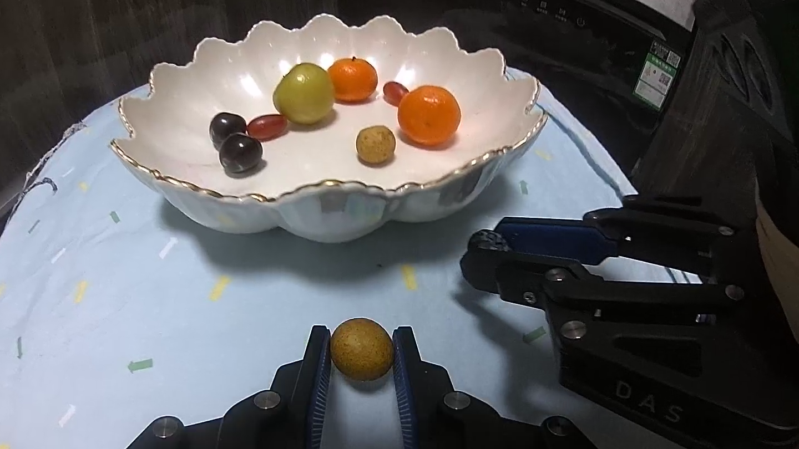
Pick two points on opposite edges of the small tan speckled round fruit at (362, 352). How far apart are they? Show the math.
Actual span ≈ 2.3 cm
Edges: (362, 317), (362, 382)
Span in the image = 382 − 317 = 65 px
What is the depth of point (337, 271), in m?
0.173
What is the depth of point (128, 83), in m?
0.396
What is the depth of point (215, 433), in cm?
7.1
